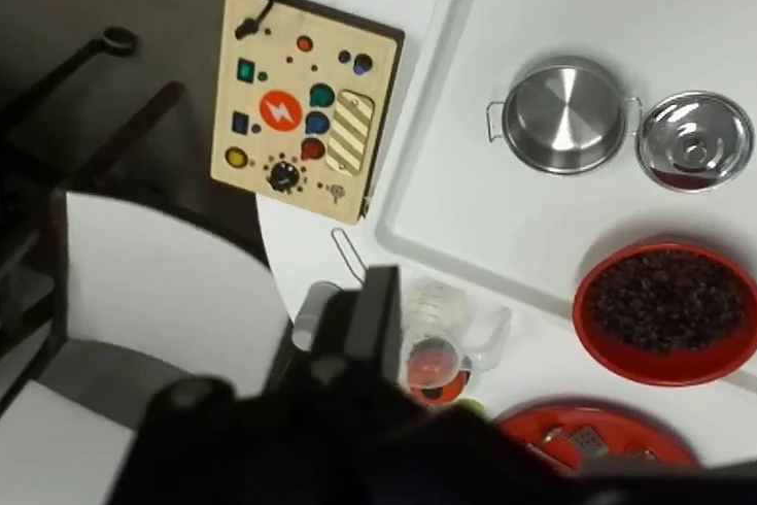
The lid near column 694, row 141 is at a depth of 630 mm.
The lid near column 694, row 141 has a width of 92 mm.
